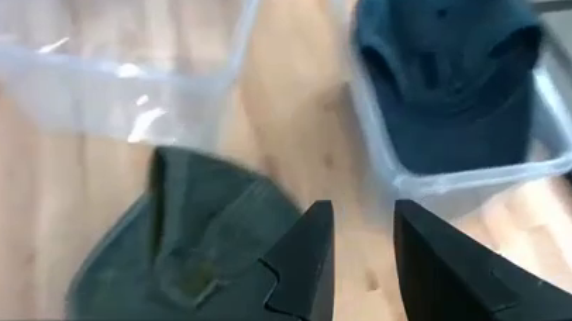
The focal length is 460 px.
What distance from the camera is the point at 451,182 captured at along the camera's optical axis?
14.07 inches

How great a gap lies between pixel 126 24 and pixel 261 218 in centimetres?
33.9

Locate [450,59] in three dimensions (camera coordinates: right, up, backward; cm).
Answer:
(17.3, 10.6, -46.5)

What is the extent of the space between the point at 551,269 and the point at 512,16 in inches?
10.86

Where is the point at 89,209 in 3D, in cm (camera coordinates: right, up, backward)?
(-19.7, -4.9, -48.5)

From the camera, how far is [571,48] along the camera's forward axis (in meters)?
1.88

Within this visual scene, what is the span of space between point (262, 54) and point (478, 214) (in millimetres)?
339

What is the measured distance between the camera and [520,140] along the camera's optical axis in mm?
416

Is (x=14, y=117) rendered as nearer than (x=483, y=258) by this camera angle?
No

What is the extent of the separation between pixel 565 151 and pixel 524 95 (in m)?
0.06

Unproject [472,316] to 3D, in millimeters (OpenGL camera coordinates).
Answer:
(27, -22, -64)

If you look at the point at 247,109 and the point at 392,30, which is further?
the point at 247,109

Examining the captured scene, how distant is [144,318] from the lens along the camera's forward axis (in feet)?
1.37

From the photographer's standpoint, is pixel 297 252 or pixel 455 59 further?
pixel 455 59

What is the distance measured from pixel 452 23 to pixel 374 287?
280mm

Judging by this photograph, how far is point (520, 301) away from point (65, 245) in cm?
47.7

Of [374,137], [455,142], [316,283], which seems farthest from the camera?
[455,142]

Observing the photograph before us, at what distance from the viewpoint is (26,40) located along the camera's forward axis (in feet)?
1.95

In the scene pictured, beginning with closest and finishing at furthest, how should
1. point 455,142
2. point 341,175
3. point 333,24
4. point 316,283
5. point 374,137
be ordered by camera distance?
point 316,283
point 374,137
point 455,142
point 341,175
point 333,24

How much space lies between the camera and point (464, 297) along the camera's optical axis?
66 mm

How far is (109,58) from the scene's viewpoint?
590 millimetres

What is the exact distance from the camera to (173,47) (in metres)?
0.61

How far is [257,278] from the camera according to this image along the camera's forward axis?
70 millimetres
